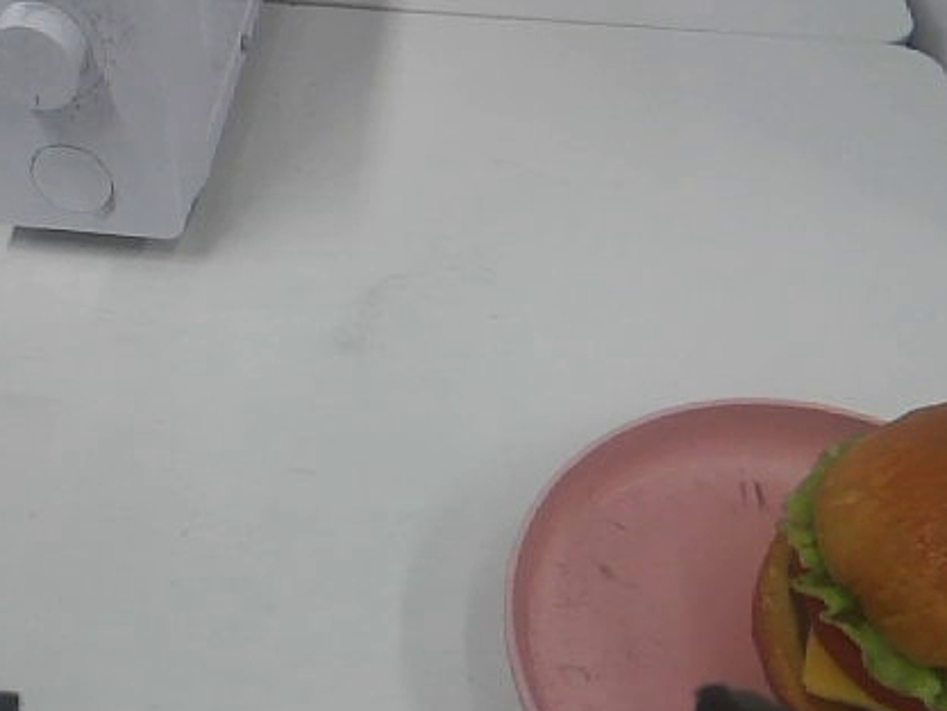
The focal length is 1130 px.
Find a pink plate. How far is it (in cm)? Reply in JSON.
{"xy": [637, 557], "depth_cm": 42.0}
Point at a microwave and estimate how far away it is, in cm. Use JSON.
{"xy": [71, 91], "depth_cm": 45.3}
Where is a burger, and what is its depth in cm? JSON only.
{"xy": [920, 573], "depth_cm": 30.4}
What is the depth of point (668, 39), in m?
0.683
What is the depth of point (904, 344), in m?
0.517
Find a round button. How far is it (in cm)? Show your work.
Position in the image: (71, 180)
Endpoints: (32, 179), (110, 179)
Apparent size = 110 - 32 = 78 px
Real size ~ 3.5 cm
Depth = focal length * real size / apparent size = 1130 * 3.5 / 78 = 50.7 cm
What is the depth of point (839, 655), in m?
0.343
